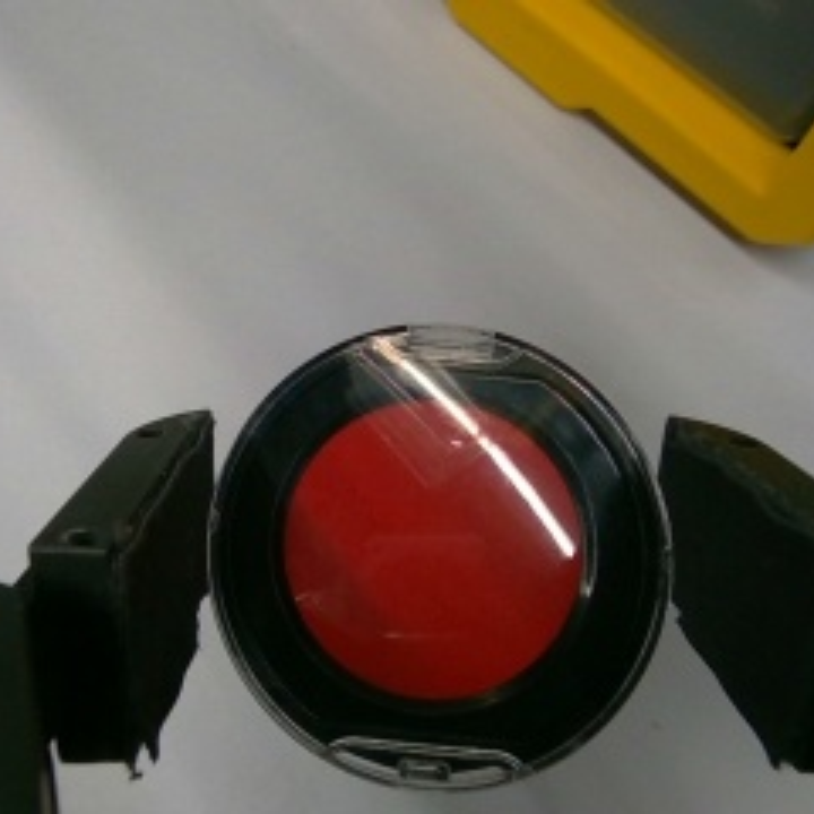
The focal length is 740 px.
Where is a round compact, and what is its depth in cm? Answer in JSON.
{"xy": [439, 571], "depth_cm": 8.1}
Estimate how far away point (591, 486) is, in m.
0.083
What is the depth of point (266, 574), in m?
0.081
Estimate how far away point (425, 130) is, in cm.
21.5
